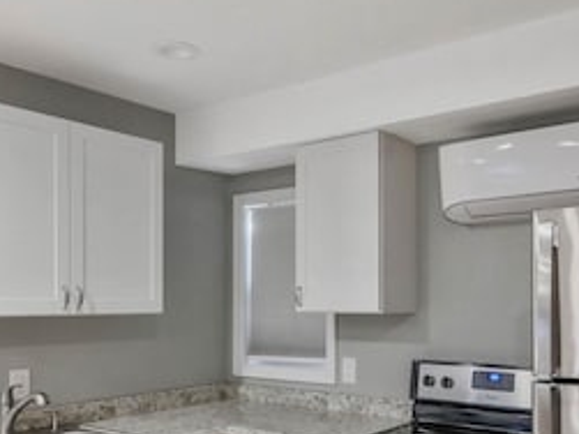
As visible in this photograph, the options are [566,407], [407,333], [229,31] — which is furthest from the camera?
[407,333]

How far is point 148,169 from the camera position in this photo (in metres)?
3.07

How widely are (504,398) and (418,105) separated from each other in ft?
3.88

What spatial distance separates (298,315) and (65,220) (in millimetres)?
1270

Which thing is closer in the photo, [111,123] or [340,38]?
[340,38]

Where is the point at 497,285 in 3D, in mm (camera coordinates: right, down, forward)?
(874, 292, 2756)

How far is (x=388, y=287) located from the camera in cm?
281

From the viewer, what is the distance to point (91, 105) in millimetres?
3181

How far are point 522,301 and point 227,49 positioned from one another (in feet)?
5.03

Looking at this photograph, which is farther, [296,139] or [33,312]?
[296,139]

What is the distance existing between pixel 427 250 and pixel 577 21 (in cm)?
112

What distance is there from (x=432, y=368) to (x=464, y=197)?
0.75 meters

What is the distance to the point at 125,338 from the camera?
10.5ft

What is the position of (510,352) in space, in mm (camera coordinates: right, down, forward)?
(917, 561, 2673)

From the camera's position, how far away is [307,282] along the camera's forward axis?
9.85ft

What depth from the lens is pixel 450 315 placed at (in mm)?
2876

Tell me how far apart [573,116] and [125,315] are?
6.84 feet

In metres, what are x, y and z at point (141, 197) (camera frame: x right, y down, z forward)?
(-0.64, -0.07, 3.03)

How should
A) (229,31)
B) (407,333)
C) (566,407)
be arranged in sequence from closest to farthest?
(566,407) → (229,31) → (407,333)

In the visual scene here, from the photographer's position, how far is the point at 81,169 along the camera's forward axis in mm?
2803

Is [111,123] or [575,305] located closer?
[575,305]

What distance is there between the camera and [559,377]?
176cm

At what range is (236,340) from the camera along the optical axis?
3.68 meters
